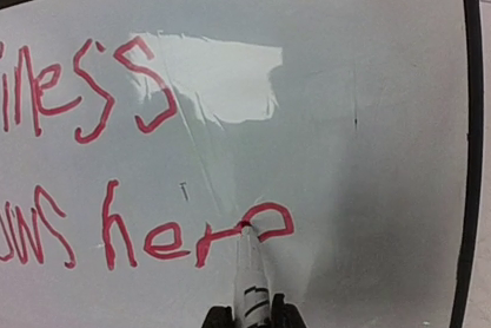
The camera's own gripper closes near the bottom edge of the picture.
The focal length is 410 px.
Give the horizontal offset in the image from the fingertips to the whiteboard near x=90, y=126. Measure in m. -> Left: 0.063 m.
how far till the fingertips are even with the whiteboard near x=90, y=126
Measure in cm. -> About 6.8 cm.
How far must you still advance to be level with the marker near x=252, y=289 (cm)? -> About 0.7 cm.
